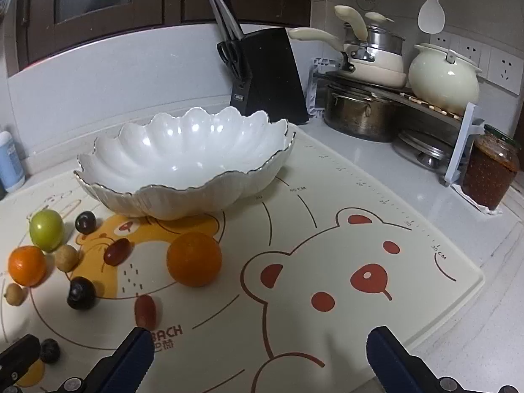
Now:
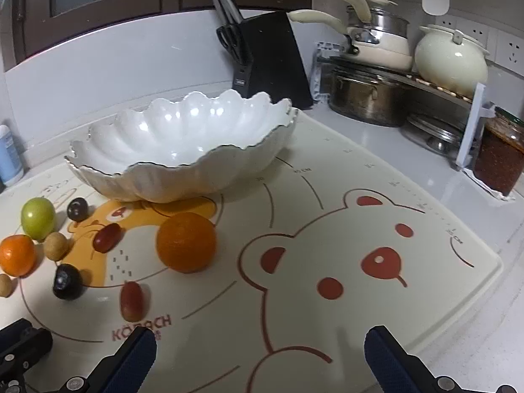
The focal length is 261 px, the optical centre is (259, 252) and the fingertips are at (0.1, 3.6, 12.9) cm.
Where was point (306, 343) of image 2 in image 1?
[302, 350]
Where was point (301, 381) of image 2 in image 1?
[297, 383]
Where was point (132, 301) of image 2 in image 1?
[146, 313]
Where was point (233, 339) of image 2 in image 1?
[238, 346]
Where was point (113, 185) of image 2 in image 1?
[123, 202]
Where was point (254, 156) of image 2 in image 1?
[255, 179]
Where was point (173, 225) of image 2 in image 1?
[183, 244]
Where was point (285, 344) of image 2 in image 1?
[284, 350]
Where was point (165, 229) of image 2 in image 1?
[175, 248]
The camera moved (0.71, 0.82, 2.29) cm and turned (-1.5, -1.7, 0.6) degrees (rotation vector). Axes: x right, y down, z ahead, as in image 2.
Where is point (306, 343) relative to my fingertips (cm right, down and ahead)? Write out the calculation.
In image 1: (302, 350)
Lens distortion: small
With the camera's turn undone = (302, 350) rotated by (1.5, 1.7, -0.6) degrees = (311, 342)
Shift in x = 311 - 306 = 5 px, too small to triangulate
Depth by eye ≈ 15.4 cm
Right of the camera ≈ 2.9 cm
Down from the camera ≈ 5.6 cm
From the fingertips = (right, down, depth) - fingertips = (2.9, 5.6, 15.4) - (0.1, 3.6, 12.9) = (2.8, 2.0, 2.5) cm
Between the fingers? no
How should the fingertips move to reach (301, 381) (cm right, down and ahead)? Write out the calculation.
In image 1: (297, 383)
Lens distortion: too large to triangulate
Depth by eye ≈ 13.6 cm
Right of the camera ≈ 2.4 cm
Down from the camera ≈ 7.4 cm
From the fingertips = (right, down, depth) - fingertips = (2.4, 7.4, 13.6) - (0.1, 3.6, 12.9) = (2.3, 3.8, 0.7) cm
Between the fingers? no
